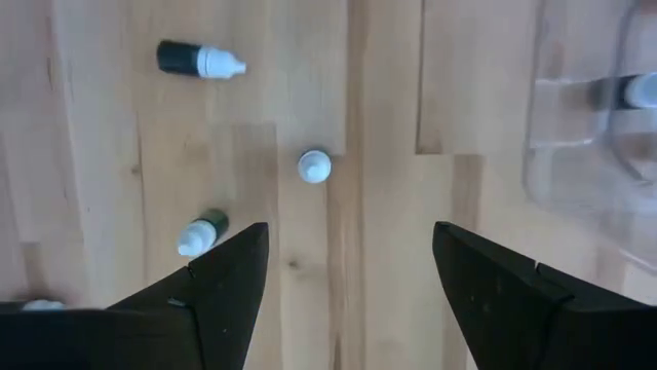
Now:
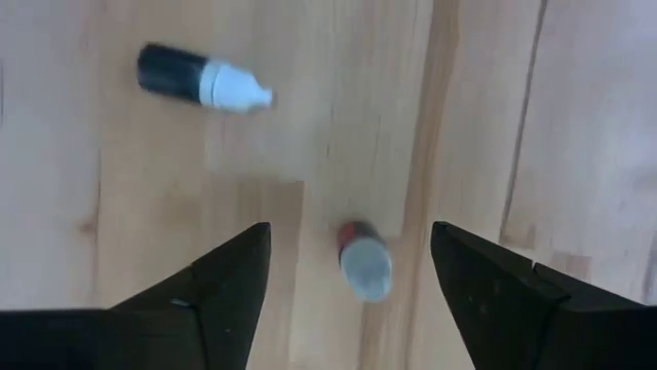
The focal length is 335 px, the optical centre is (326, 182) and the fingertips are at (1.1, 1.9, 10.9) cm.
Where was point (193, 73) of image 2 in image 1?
[192, 57]
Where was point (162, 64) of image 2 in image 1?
[172, 53]
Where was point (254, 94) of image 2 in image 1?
[233, 65]
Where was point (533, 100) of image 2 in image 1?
[426, 49]
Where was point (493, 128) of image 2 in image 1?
[401, 72]
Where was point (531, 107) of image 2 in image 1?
[426, 54]
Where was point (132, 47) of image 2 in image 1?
[152, 43]
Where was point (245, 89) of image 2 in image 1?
[228, 63]
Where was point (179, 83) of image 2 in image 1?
[184, 65]
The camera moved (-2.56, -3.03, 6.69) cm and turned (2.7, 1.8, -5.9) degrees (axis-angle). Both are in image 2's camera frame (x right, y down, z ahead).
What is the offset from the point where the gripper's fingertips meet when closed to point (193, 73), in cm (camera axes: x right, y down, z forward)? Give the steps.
Same point in image 1: (192, 57)
Lens distortion: small, but the point shifts too little to triangulate reliably
Depth ≈ 12.0 cm
Right of the camera = (x - centre x) × depth / focal length = (193 - 326) × 12.0 / 335 = -4.8 cm
Down from the camera = (y - centre y) × depth / focal length = (73 - 182) × 12.0 / 335 = -3.9 cm
Offset = (right, down, depth) - fingertips = (-4.8, -3.9, 12.0) - (1.1, 1.9, 10.9) = (-5.9, -5.8, 1.1) cm
Between the fingers? no
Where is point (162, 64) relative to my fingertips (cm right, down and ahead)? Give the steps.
Same point in image 1: (172, 53)
Lens distortion: small
Without the rotation = (172, 53) rotated by (-2.7, -1.8, 5.9) degrees = (175, 54)
Disparity in x = 175 - 162 = 13 px
Pixels from centre = 175 - 326 = -151 px
Depth = (focal length × move right - pixels from centre × move ahead) / disparity = (335 × (-2.56) - (-151) × 6.69) / 13 = (-857.6 - (-1010.19)) / 13 = 152.59 / 13 = 11.7 cm
Right of the camera = (x - centre x) × depth / focal length = (162 - 326) × 11.7 / 335 = -5.7 cm
Down from the camera = (y - centre y) × depth / focal length = (64 - 182) × 11.7 / 335 = -4.1 cm
Offset = (right, down, depth) - fingertips = (-5.7, -4.1, 11.7) - (1.1, 1.9, 10.9) = (-6.8, -6.0, 0.8) cm
Between the fingers? no
